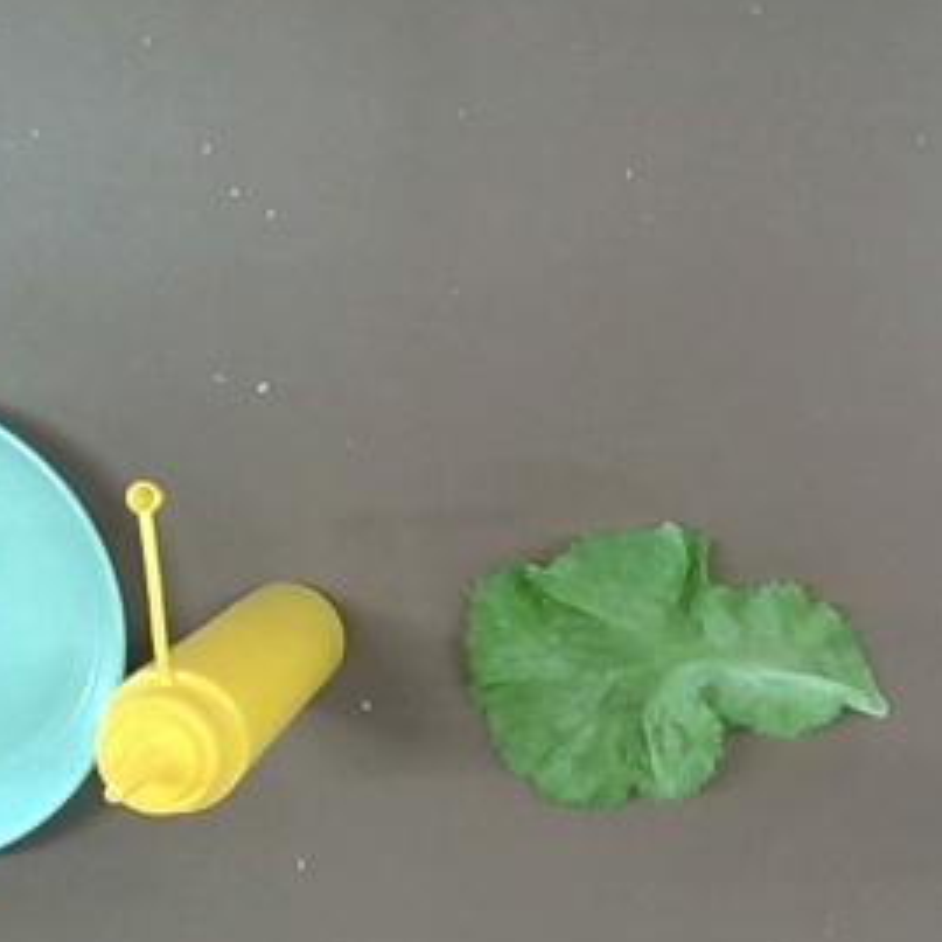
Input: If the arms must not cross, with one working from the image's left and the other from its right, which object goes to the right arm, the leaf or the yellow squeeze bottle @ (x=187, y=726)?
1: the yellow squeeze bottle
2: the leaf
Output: 2
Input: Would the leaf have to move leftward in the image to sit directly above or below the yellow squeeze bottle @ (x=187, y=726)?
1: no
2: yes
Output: 2
